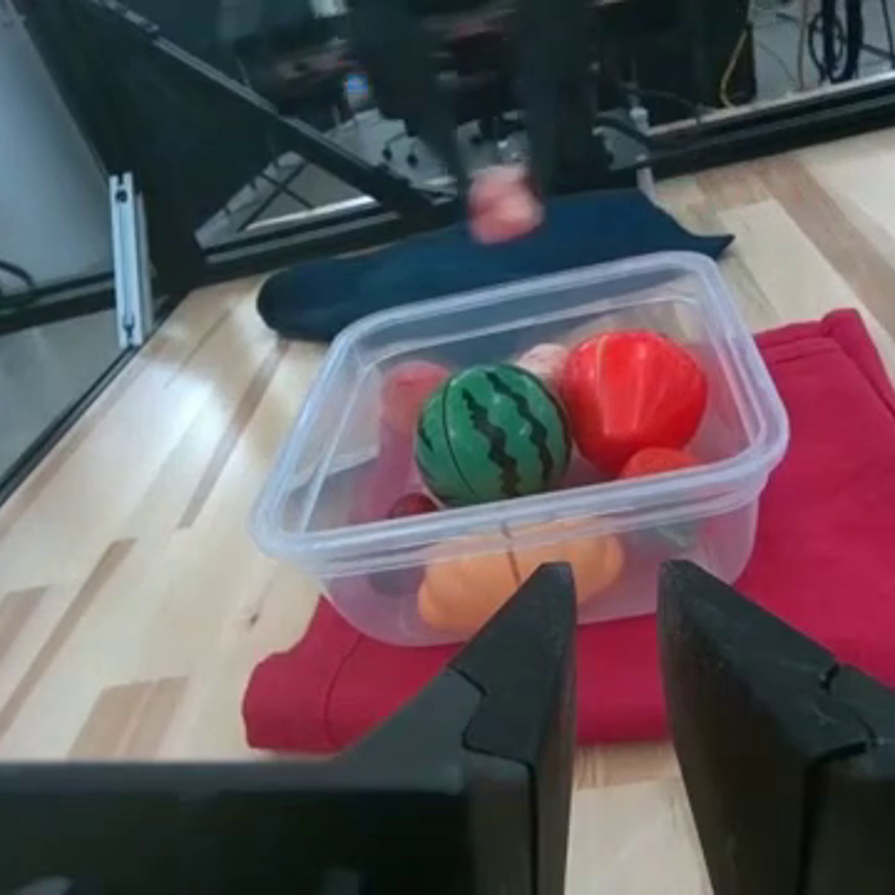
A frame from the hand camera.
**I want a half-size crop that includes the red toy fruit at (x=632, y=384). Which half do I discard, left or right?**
left

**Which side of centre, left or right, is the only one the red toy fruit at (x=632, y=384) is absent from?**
left

